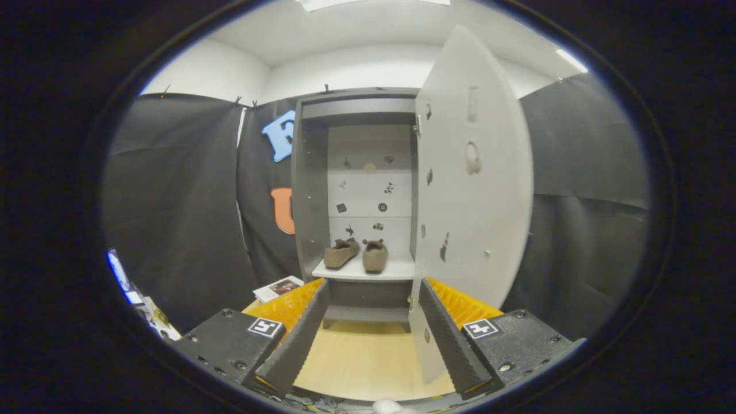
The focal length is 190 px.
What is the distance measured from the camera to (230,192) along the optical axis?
886mm

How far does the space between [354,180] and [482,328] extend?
2.262 feet

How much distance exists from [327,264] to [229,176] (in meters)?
0.91

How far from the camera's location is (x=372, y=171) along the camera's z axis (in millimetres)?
702

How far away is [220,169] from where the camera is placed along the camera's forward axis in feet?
2.66

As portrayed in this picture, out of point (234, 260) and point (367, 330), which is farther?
point (234, 260)

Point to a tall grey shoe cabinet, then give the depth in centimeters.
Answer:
[310,190], 57.0 centimeters

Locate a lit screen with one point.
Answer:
[123, 279]

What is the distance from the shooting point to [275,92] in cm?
96.2

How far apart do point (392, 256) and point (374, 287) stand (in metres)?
0.19

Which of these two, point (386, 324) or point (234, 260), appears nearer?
point (386, 324)

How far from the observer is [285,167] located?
36.38 inches

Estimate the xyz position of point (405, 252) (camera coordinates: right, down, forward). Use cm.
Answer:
(12.4, 16.4, 68.7)

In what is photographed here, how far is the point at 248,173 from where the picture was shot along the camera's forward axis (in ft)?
3.03

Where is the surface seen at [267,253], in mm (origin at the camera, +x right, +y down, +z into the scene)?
(-625, 263, 971)

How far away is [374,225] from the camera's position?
725 millimetres

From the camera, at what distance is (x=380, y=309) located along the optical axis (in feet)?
1.90

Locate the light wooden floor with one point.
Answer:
(368,356)

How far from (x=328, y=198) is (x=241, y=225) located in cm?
70.8

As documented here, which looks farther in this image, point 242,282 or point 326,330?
point 242,282
